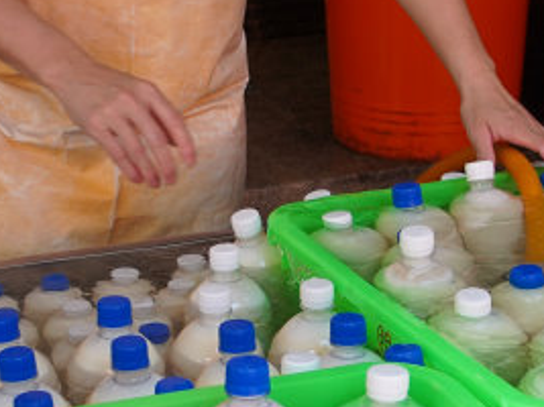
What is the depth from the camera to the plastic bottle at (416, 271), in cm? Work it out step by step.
Edges: (431, 229), (392, 299)
Actual size across the view ≈ 10.2 cm
Apparent size = √((431 - 392)² + (299 - 229)²) = 80 px
Focal length ≈ 1280 px
Distance = focal length × actual size / apparent size = 1280 × 10.2 / 80 = 163.2 cm
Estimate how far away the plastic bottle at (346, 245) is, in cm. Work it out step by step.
Edges: (321, 218), (383, 263)
Actual size across the view ≈ 10.7 cm
Apparent size = √((383 - 321)² + (263 - 218)²) = 77 px
Distance = focal length × actual size / apparent size = 1280 × 10.7 / 77 = 177.9 cm
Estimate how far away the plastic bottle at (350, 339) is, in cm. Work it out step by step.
Edges: (321, 358), (380, 358)
Actual size across the view ≈ 6.5 cm
Apparent size = 380 - 321 = 59 px
Distance = focal length × actual size / apparent size = 1280 × 6.5 / 59 = 141.0 cm
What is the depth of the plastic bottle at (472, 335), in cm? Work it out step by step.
Edges: (443, 308), (525, 372)
Actual size across the view ≈ 12.2 cm
Apparent size = √((525 - 443)² + (372 - 308)²) = 104 px
Distance = focal length × actual size / apparent size = 1280 × 12.2 / 104 = 150.2 cm
